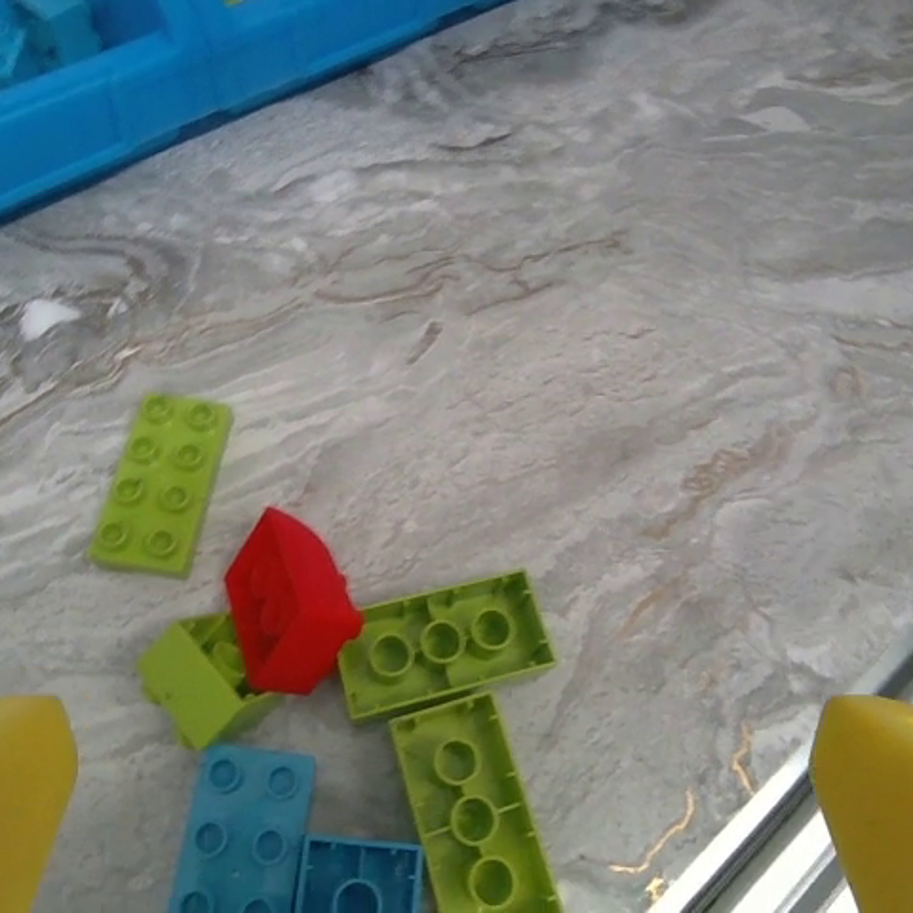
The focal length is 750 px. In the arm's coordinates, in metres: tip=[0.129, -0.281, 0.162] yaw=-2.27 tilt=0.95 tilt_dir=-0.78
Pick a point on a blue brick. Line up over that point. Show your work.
Blue brick: at (244, 835)
Going straight down, the gripper lands at: (383, 812)
Error right in the picture ~ -0.038 m
Error up in the picture ~ -0.007 m
Picture right, in the arm's axes = (cos(yaw), sin(yaw)) = (cos(-2.27), sin(-2.27)) = (-0.644, -0.765)
Picture up, in the arm's axes = (-sin(yaw), cos(yaw)) = (0.765, -0.644)
Move = error right * picture right + error up * picture up = -0.038 * (-0.644, -0.765) + (-0.007) * (0.765, -0.644) = (0.019, 0.034) m
Target = tip + move = (0.129, -0.281) + (0.019, 0.034) = (0.148, -0.247) m
Distance to move = sqrt(0.019**2 + 0.034**2) = 0.039 m
Already lined up (within 0.02 m)? 0.039 >= 0.02, so no
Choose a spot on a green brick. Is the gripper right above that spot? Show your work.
Green brick: at (468, 803)
Going straight down, the gripper lands at: (383, 812)
Error right in the picture ~ 0.023 m
Error up in the picture ~ 0.001 m
Picture right, in the arm's axes = (cos(yaw), sin(yaw)) = (cos(-2.27), sin(-2.27)) = (-0.644, -0.765)
Picture up, in the arm's axes = (-sin(yaw), cos(yaw)) = (0.765, -0.644)
Move = error right * picture right + error up * picture up = 0.023 * (-0.644, -0.765) + 0.001 * (0.765, -0.644) = (-0.014, -0.018) m
Target = tip + move = (0.129, -0.281) + (-0.014, -0.018) = (0.115, -0.299) m
Distance to move = sqrt((-0.014)**2 + (-0.018)**2) = 0.023 m
Lined up (within 0.02 m)? 0.023 >= 0.02, so no
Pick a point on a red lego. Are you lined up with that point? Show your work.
Red lego: at (295, 613)
Going straight down, the gripper lands at: (383, 812)
Error right in the picture ~ -0.028 m
Error up in the picture ~ 0.046 m
Picture right, in the arm's axes = (cos(yaw), sin(yaw)) = (cos(-2.27), sin(-2.27)) = (-0.644, -0.765)
Picture up, in the arm's axes = (-sin(yaw), cos(yaw)) = (0.765, -0.644)
Move = error right * picture right + error up * picture up = -0.028 * (-0.644, -0.765) + 0.046 * (0.765, -0.644) = (0.053, -0.008) m
Target = tip + move = (0.129, -0.281) + (0.053, -0.008) = (0.182, -0.289) m
Distance to move = sqrt(0.053**2 + (-0.008)**2) = 0.054 m
Lined up (within 0.02 m)? 0.054 >= 0.02, so no
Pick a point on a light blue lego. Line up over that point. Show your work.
Light blue lego: at (67, 37)
Going straight down, the gripper lands at: (383, 812)
Error right in the picture ~ -0.153 m
Error up in the picture ~ 0.304 m
Picture right, in the arm's axes = (cos(yaw), sin(yaw)) = (cos(-2.27), sin(-2.27)) = (-0.644, -0.765)
Picture up, in the arm's axes = (-sin(yaw), cos(yaw)) = (0.765, -0.644)
Move = error right * picture right + error up * picture up = -0.153 * (-0.644, -0.765) + 0.304 * (0.765, -0.644) = (0.331, -0.079) m
Target = tip + move = (0.129, -0.281) + (0.331, -0.079) = (0.460, -0.360) m
Distance to move = sqrt(0.331**2 + (-0.079)**2) = 0.340 m
Already lined up (within 0.02 m)? 0.340 >= 0.02, so no
